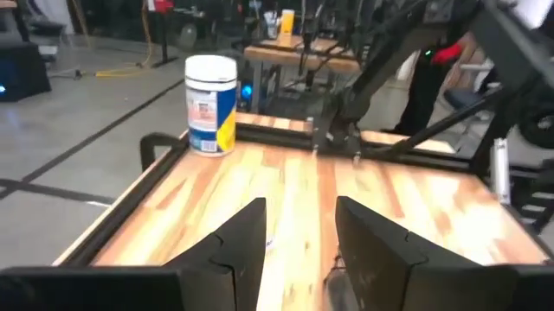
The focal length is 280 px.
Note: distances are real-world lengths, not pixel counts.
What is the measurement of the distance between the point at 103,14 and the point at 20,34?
1.722 m

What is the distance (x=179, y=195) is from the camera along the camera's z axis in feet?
1.739

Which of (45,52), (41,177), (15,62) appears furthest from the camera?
(45,52)

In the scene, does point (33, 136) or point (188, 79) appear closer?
point (188, 79)

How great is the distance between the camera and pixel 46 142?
221.8 centimetres

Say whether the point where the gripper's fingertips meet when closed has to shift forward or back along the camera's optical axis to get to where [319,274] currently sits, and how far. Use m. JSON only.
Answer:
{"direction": "forward", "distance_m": 0.302}

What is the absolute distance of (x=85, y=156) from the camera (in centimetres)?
209.4

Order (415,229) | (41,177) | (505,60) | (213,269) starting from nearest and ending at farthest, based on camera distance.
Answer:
(213,269) < (505,60) < (415,229) < (41,177)

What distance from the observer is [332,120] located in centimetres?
69.4

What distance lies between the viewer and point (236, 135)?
745 mm

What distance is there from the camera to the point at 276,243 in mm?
454

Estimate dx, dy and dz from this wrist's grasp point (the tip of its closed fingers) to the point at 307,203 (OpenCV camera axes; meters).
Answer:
(0.046, 0.070, 0.440)

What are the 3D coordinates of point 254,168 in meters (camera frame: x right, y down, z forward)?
(-0.054, 0.022, 0.640)

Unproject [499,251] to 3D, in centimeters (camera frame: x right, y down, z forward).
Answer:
(38.5, 16.4, 48.4)

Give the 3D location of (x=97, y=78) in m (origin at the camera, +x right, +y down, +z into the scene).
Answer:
(-2.349, -1.039, 3.598)

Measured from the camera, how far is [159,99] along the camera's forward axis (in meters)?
3.179

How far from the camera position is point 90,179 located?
1.871 m

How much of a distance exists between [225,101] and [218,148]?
11.2 cm

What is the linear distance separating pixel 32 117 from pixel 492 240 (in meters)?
3.367

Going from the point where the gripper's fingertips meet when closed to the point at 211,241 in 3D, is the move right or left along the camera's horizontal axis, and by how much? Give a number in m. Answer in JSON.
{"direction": "left", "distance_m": 0.027}

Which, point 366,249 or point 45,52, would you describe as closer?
point 366,249

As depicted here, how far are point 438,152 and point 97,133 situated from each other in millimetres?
2598

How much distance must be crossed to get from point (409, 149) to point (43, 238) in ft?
5.746

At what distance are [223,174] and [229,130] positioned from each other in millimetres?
106

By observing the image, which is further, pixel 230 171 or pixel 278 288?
pixel 230 171

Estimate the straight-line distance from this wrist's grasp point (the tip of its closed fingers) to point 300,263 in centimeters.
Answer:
34.4

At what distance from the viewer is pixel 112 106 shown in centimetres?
290.1
